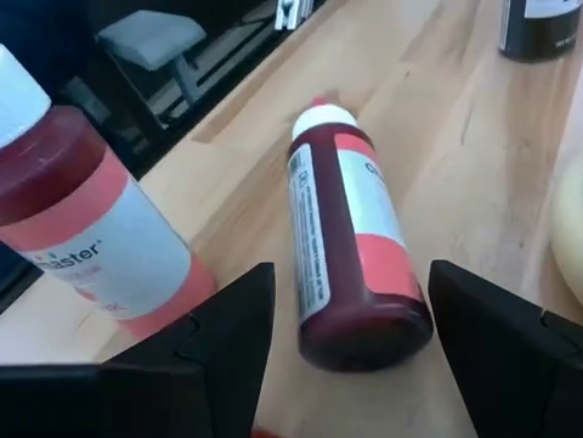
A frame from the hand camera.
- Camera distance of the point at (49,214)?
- Approx. 9 centimetres.
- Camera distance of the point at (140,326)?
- Approx. 13 centimetres.
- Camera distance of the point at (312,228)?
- Approx. 11 centimetres.
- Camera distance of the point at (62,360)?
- Approx. 15 centimetres.
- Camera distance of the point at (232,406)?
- Approx. 7 centimetres.
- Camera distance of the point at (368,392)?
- Approx. 11 centimetres.
